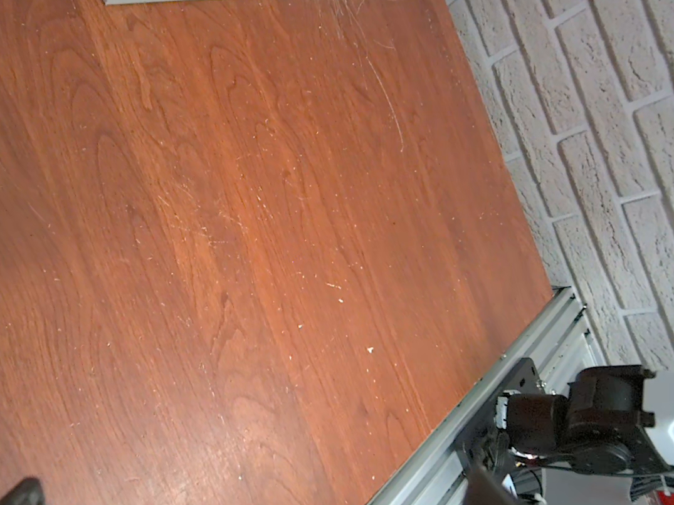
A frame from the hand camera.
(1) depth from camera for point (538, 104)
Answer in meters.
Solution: 0.731 meters
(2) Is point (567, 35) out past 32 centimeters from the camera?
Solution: yep
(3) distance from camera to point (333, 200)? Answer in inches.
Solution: 17.3 inches
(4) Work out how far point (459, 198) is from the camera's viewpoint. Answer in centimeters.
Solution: 61.0 centimeters
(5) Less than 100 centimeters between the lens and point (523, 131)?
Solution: yep
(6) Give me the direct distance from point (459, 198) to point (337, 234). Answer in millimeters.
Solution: 245 millimeters
